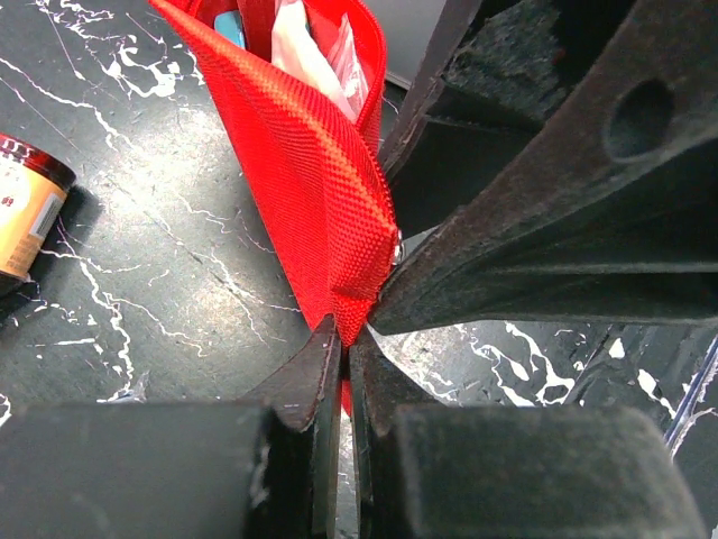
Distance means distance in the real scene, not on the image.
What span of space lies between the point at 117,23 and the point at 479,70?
0.269m

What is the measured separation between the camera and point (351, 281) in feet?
0.364

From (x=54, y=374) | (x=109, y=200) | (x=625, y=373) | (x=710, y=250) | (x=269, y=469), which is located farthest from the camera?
(x=625, y=373)

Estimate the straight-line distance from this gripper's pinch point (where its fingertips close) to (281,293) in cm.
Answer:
11.1

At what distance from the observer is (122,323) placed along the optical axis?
0.769ft

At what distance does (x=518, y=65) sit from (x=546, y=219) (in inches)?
1.61

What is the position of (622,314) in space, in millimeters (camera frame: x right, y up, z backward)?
(55, -9, -89)

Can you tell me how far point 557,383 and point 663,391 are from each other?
0.266 feet

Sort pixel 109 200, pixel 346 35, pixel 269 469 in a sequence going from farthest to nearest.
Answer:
1. pixel 109 200
2. pixel 346 35
3. pixel 269 469

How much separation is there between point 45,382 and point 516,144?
0.244 m

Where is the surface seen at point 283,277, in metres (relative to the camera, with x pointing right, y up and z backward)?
(-0.039, -0.003, -0.255)

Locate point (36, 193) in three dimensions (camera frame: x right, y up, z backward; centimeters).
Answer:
(-14.9, 3.7, -20.6)

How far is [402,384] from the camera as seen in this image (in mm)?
89

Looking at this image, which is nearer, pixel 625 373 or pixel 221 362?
pixel 221 362

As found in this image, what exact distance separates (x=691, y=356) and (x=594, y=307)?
28.2 cm

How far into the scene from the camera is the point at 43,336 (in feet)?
0.740

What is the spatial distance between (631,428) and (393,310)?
0.074 metres

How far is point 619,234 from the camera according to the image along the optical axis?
7.2cm

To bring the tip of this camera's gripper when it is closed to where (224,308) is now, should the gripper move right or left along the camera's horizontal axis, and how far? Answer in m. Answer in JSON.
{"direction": "left", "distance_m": 0.069}

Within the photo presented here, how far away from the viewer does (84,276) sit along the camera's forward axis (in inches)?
9.25

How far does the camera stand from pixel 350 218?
103 millimetres

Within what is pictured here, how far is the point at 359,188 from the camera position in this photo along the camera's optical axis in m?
0.100

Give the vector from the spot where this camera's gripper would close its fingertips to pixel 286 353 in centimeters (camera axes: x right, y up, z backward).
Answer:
(-3.4, -2.6, -9.8)

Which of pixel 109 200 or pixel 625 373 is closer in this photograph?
pixel 109 200

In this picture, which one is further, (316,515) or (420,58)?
(420,58)

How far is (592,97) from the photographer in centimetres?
5.8

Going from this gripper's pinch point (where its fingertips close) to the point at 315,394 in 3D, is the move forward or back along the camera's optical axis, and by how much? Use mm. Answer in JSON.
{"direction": "back", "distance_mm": 66}
